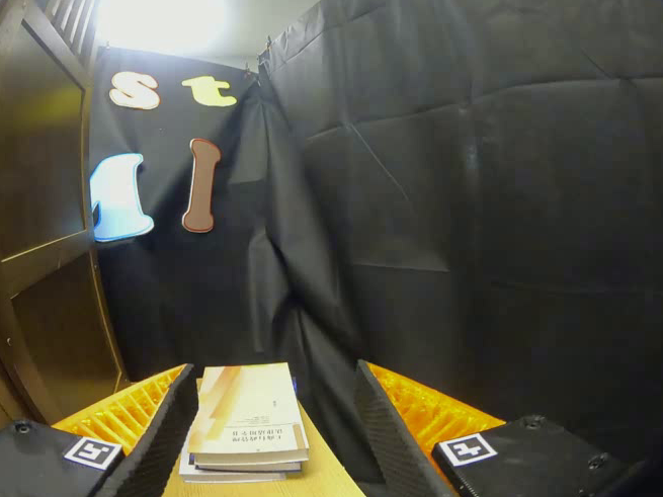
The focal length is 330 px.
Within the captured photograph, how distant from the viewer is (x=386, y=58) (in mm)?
633

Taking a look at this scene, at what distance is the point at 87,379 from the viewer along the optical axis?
325mm

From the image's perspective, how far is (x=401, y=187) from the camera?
2.213 ft

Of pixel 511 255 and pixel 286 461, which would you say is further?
pixel 511 255

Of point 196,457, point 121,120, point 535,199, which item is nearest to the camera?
point 196,457

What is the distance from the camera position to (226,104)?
3.369 ft

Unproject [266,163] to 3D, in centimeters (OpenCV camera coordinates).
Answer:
(-22.0, -33.6, 107.2)

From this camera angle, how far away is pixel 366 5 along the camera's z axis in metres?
0.629

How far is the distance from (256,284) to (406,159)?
648 millimetres

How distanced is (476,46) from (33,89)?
27.54 inches

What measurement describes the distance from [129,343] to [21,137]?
0.600 meters

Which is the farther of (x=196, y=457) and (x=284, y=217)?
(x=284, y=217)

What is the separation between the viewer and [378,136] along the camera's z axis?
0.704 metres

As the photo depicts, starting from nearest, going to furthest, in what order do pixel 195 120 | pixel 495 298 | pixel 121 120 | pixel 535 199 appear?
1. pixel 535 199
2. pixel 495 298
3. pixel 121 120
4. pixel 195 120

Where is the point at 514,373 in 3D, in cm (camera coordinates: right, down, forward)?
(35.2, 26.0, 49.3)

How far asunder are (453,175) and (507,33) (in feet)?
1.107

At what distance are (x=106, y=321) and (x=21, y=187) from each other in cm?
36.3

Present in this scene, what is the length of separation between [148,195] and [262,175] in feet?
1.473

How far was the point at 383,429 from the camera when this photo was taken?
10.4 centimetres

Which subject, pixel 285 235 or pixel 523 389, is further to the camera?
pixel 285 235

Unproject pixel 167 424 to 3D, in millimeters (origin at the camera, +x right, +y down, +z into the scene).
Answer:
(-56, 75, 91)

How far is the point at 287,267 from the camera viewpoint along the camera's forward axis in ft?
3.374

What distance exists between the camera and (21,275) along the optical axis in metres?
0.199
